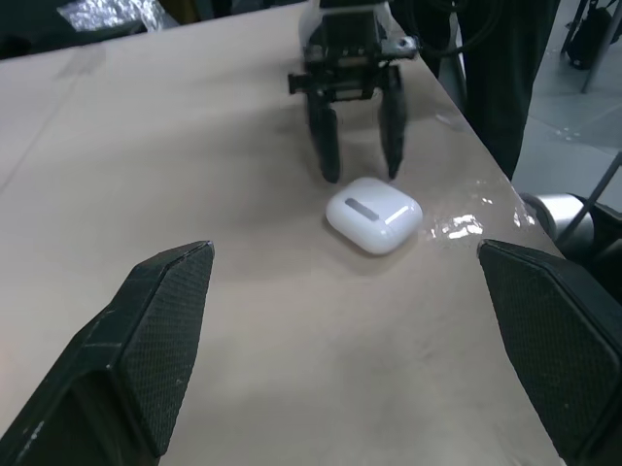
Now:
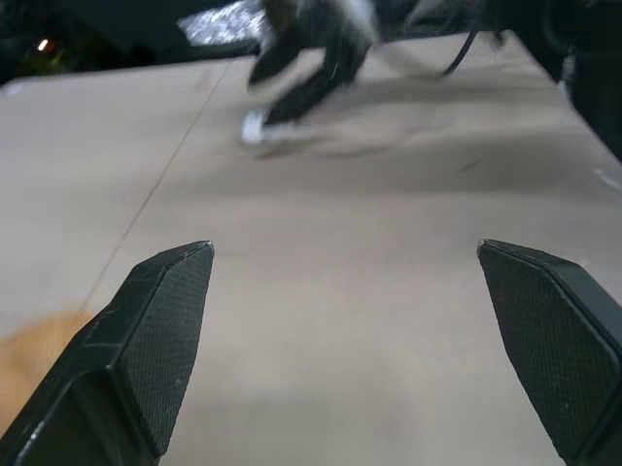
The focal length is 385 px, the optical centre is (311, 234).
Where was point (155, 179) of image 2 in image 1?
[11, 171]
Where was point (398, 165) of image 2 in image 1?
[257, 127]
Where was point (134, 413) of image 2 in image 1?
on the gripper
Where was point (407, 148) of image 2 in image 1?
[267, 110]
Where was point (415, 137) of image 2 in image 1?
[275, 99]
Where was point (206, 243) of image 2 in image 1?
on the gripper
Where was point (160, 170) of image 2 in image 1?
[17, 161]
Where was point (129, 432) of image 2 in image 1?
on the gripper
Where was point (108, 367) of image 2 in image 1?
on the gripper
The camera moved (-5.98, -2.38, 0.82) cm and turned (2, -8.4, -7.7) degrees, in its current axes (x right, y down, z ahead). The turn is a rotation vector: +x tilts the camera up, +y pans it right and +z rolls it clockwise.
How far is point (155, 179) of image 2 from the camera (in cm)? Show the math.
In image 1: (11, 171)
Lens distortion: too large to triangulate
Depth ≈ 37.6 cm
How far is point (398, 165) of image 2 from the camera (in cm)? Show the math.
In image 1: (257, 127)
Lens distortion: small
Corrected for the turn = (257, 127) rotated by (-2, 8.4, 7.7) degrees = (328, 140)
Shift in x = 328 − 398 = -70 px
Pixels from centre = 328 − 311 = 17 px
Depth = (focal length × move right − pixels from centre × move ahead) ÷ shift = (385 × (-5.98) − 17 × 0.82) ÷ (-70) = (-2302.3 − 13.94) ÷ (-70) = -2316.24 ÷ (-70) = 33.1 cm
